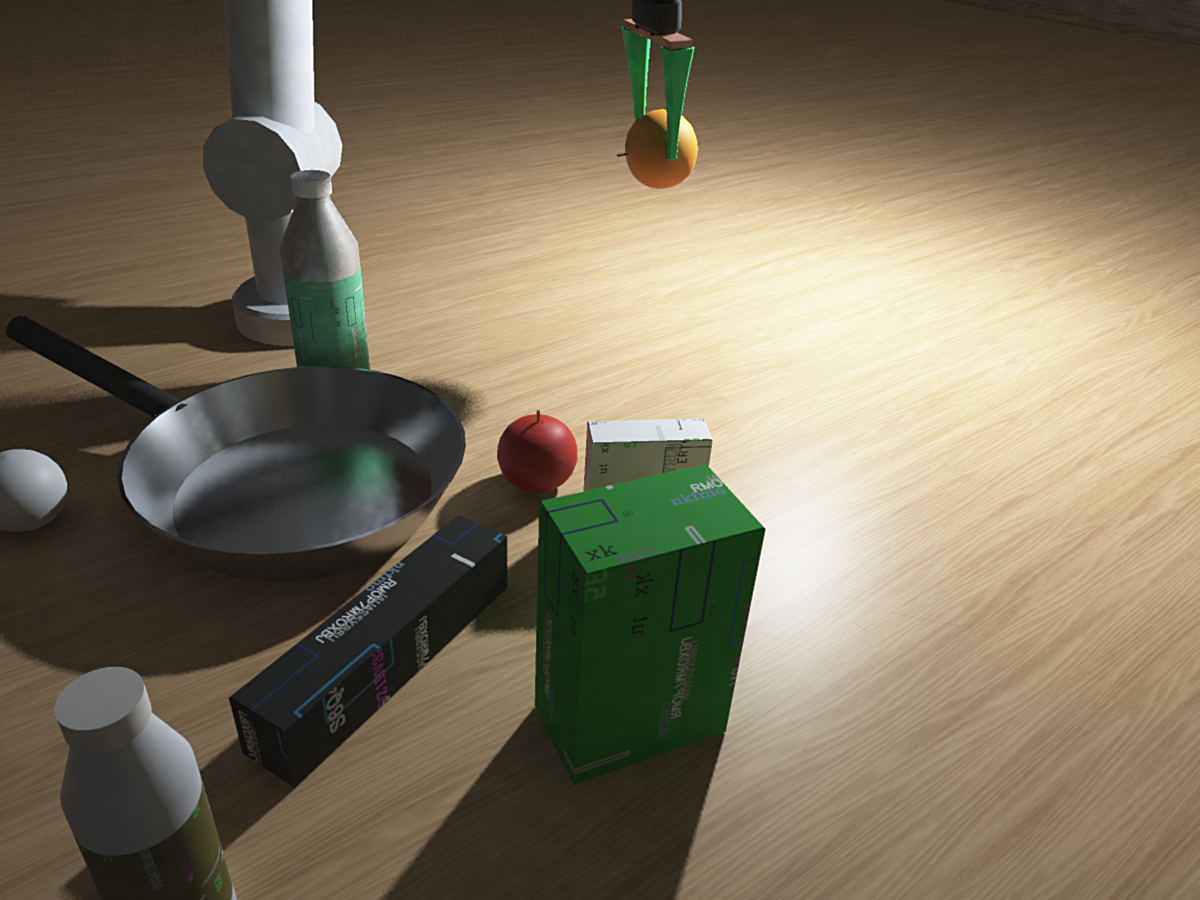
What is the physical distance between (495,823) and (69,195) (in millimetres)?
1080

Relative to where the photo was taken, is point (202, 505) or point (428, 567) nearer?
point (428, 567)

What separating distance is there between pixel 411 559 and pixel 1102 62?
2.50m

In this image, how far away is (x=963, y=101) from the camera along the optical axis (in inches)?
75.08

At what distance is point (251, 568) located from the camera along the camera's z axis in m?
0.60

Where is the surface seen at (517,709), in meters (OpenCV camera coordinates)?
(-0.048, 0.152, 0.540)

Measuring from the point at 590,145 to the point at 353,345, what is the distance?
84.1 centimetres

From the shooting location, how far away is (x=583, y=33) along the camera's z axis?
7.551ft

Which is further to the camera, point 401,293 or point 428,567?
point 401,293

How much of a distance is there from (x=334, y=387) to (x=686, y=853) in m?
0.47

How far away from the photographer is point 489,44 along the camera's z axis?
2.13 m

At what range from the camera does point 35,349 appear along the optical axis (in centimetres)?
73.9

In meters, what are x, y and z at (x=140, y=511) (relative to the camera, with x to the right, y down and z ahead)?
(-0.303, 0.041, 0.609)

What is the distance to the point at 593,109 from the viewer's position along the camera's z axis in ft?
5.55

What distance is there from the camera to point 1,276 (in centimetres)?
98.0

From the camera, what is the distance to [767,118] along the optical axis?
67.13 inches
